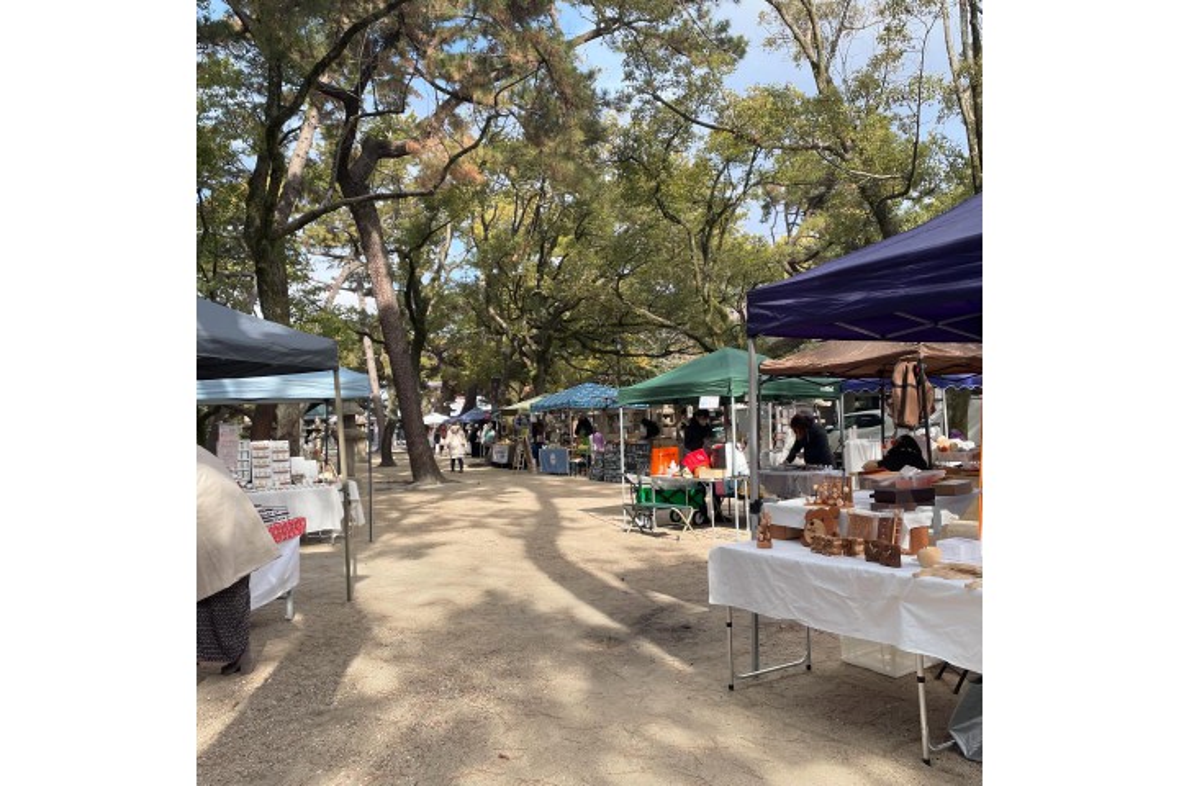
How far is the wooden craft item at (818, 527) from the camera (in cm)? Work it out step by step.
Opposite edges: (811, 508), (810, 545)
Actual span ≈ 20.1 cm
Apparent span = √((811 - 810)² + (545 - 508)²) = 37 px
Focal length ≈ 770 px
Depth = focal length × actual span / apparent span = 770 × 20.1 / 37 = 418.3 cm
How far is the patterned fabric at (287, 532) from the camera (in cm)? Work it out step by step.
Opposite edges: (268, 532), (306, 520)
Actual span ≈ 31.5 cm
Apparent span = √((306 - 268)² + (532 - 520)²) = 40 px
Depth = focal length × actual span / apparent span = 770 × 31.5 / 40 = 606.4 cm
